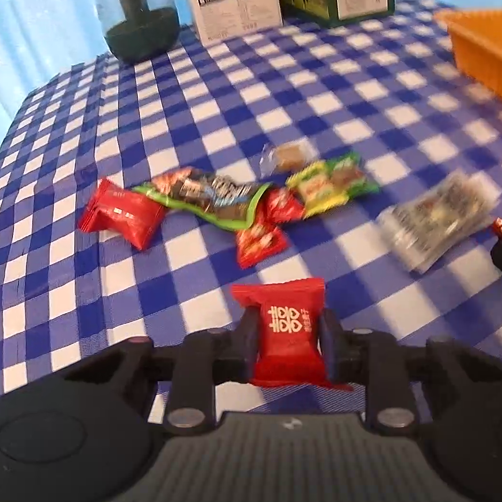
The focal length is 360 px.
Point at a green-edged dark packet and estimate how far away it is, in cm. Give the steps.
Position in the image: (225, 203)
Edge pixels: (195, 213), (204, 172)
Size in pixels = sqrt((204 - 195)**2 + (213 - 172)**2) = 42 px
Actual size ~ 3.1 cm
Distance from the camera = focal length * actual size / size in pixels = 360 * 3.1 / 42 = 26.6 cm
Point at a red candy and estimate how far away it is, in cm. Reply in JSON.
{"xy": [129, 213], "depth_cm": 24.8}
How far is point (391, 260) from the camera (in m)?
0.227
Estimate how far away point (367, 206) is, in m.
0.257
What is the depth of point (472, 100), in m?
0.330
